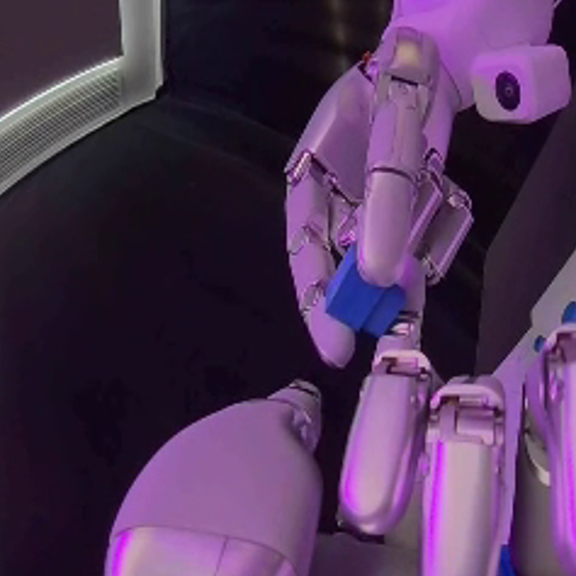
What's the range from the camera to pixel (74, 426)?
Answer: 21.5in.
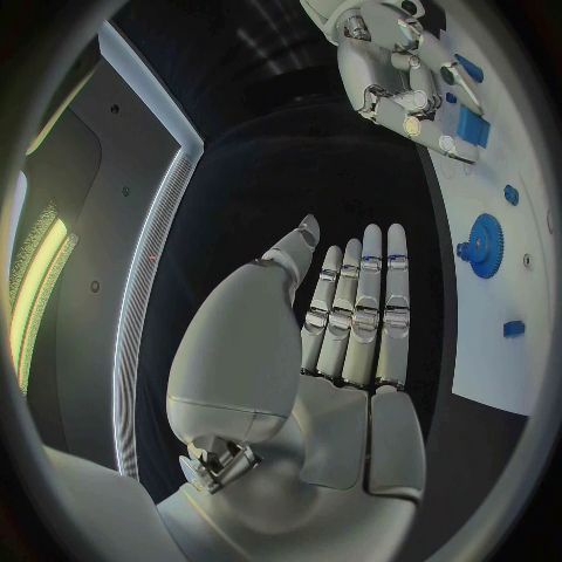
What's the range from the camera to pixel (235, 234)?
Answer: 28.4in.
